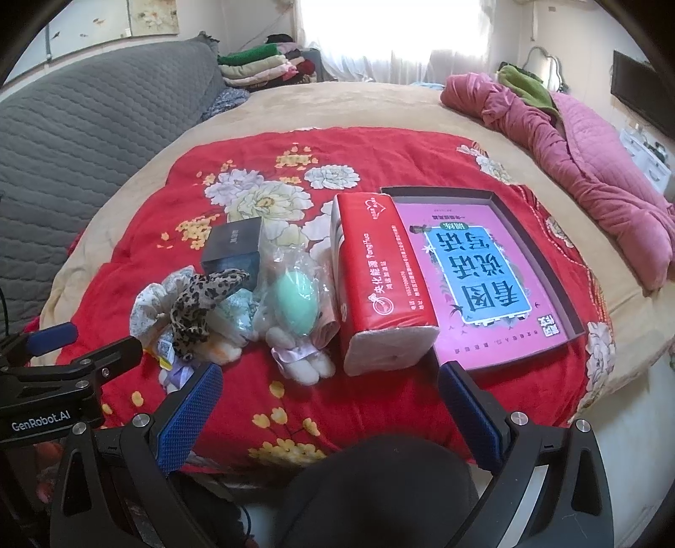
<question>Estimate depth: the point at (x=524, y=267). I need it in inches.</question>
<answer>about 12.4 inches</answer>
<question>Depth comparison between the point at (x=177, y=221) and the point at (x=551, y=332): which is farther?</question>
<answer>the point at (x=177, y=221)</answer>
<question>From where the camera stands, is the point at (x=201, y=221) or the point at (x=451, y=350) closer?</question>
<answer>the point at (x=451, y=350)</answer>
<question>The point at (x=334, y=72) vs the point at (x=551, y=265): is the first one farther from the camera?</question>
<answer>yep</answer>
